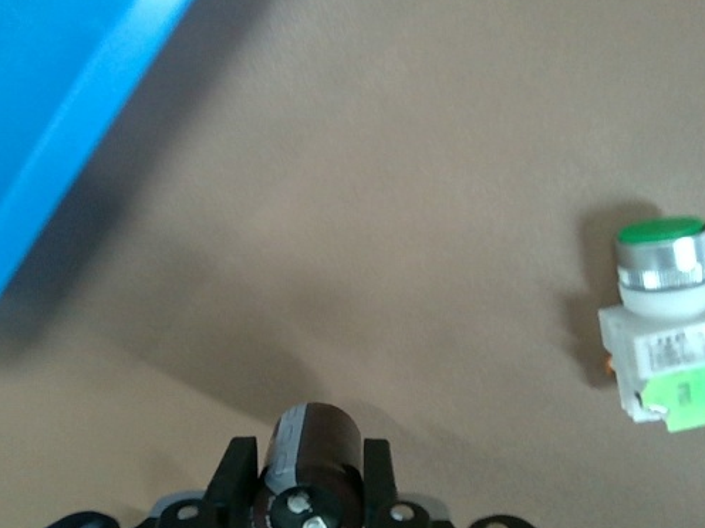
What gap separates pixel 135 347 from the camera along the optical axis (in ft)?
0.678

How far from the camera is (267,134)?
187 mm

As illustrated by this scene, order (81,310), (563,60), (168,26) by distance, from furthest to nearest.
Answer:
(81,310) → (563,60) → (168,26)

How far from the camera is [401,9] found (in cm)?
17.7

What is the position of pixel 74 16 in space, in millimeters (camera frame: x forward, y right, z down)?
(181, -91, -81)

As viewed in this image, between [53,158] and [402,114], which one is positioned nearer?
[53,158]

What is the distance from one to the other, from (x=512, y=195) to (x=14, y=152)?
6.83 inches

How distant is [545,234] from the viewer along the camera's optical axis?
0.624 ft

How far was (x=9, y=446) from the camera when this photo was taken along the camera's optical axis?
0.220 metres

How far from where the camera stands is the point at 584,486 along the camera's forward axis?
210 mm

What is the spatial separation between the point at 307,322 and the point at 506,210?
81mm

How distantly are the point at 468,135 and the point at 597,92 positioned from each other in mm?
43

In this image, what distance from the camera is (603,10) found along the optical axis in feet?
0.573

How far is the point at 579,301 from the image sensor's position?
195 millimetres

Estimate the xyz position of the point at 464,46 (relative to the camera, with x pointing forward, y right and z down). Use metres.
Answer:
(0.179, 0.036, -0.070)

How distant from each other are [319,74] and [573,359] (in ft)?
0.440

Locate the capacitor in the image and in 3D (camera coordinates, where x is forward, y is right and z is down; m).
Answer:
(307, 479), at (0.140, -0.012, 0.056)

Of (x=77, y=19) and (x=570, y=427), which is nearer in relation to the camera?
(x=77, y=19)
